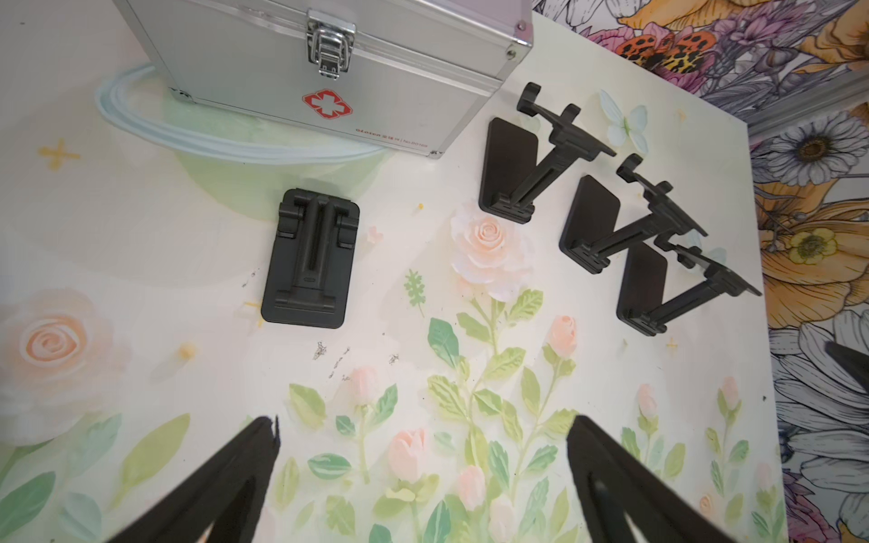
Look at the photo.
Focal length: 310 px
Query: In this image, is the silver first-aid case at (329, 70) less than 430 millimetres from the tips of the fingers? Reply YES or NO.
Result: YES
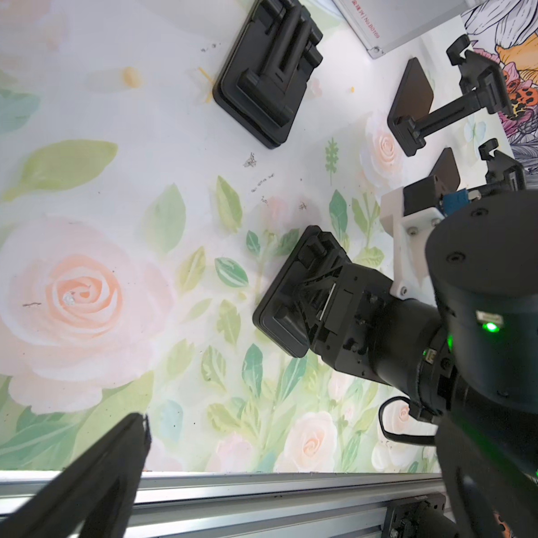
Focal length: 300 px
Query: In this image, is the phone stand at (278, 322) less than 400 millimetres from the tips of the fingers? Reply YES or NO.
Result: YES
